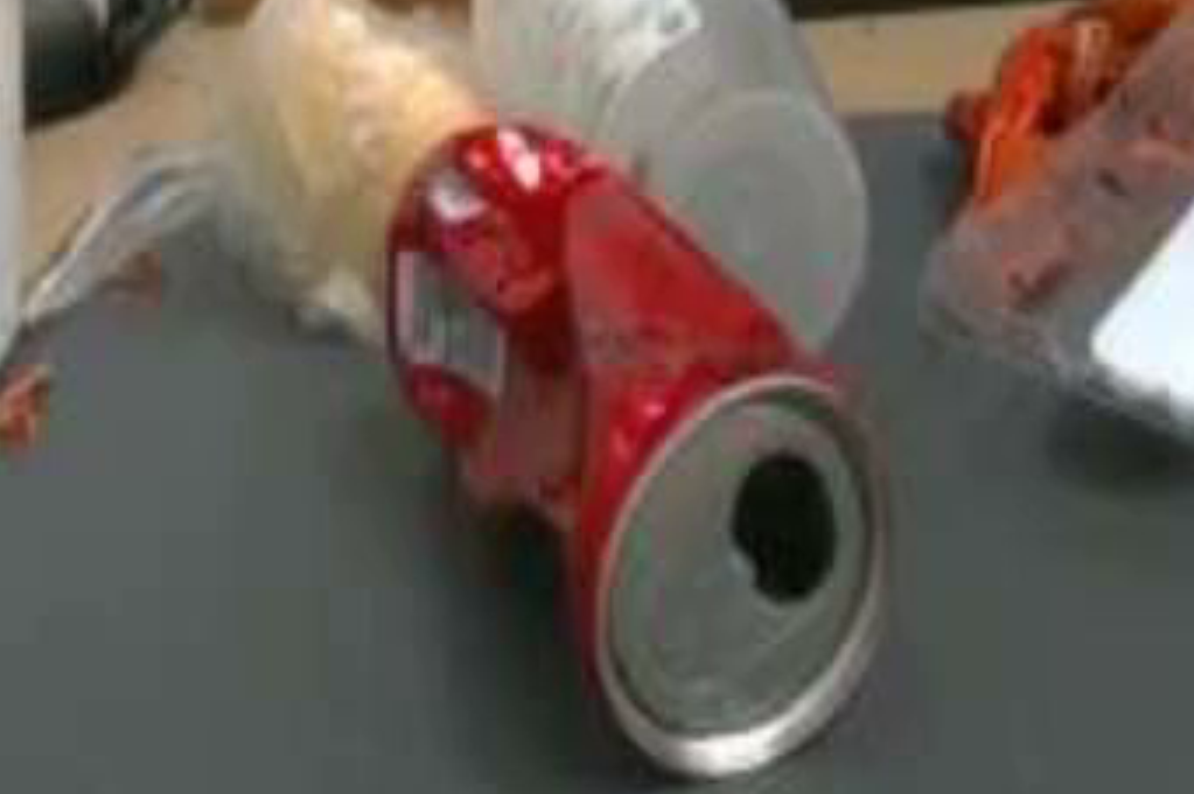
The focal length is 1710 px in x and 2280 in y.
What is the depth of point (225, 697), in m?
0.310
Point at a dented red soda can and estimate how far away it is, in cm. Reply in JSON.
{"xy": [597, 369], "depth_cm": 27.2}
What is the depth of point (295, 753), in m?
0.296
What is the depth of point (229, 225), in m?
0.452
